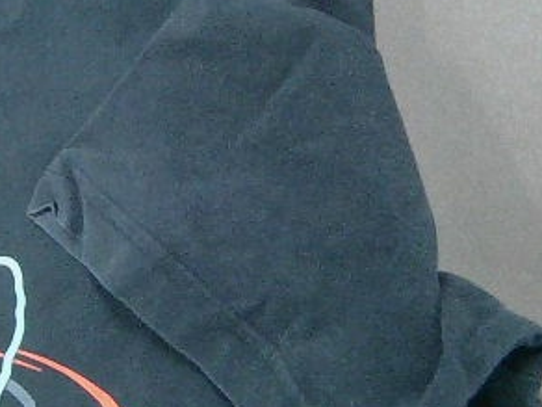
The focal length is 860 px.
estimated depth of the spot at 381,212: 27cm
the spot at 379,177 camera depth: 27cm
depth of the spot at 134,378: 31cm
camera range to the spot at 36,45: 36cm
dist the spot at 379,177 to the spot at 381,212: 1cm
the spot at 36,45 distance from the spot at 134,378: 15cm
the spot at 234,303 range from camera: 29cm
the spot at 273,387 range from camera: 27cm
